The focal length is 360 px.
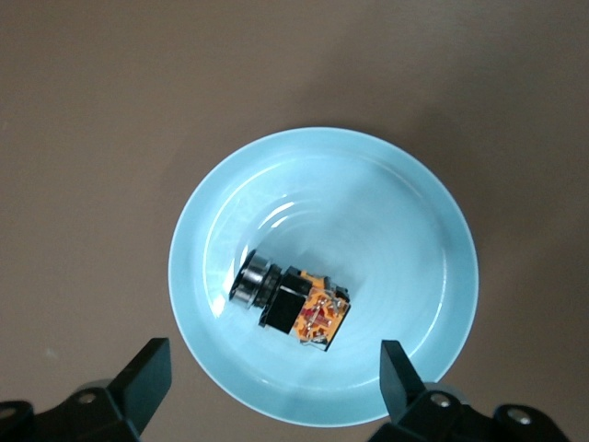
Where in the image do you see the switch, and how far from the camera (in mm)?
[290, 304], 204 mm

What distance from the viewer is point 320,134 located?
0.20m

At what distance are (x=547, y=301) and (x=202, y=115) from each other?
245mm

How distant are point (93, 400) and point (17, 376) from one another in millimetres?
235

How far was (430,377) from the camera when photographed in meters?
0.21

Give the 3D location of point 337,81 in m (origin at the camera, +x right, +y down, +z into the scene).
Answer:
(0.024, -0.087, 0.215)

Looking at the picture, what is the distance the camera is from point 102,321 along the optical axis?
255 millimetres

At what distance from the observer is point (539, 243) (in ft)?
0.70

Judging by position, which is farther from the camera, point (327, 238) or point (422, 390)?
point (327, 238)

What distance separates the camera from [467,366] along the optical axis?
230 millimetres

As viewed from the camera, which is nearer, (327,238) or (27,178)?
(327,238)

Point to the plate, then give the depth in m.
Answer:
(415, 211), 0.213 m

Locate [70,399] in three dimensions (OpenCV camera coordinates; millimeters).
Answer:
(-67, 52, 105)

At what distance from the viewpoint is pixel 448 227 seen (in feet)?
0.68

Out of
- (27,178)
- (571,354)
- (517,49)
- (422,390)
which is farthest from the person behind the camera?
(27,178)

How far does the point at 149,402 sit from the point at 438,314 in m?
0.17

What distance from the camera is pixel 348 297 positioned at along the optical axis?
0.692 feet

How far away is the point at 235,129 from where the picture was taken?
226 millimetres

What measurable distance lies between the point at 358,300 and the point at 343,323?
0.02 meters
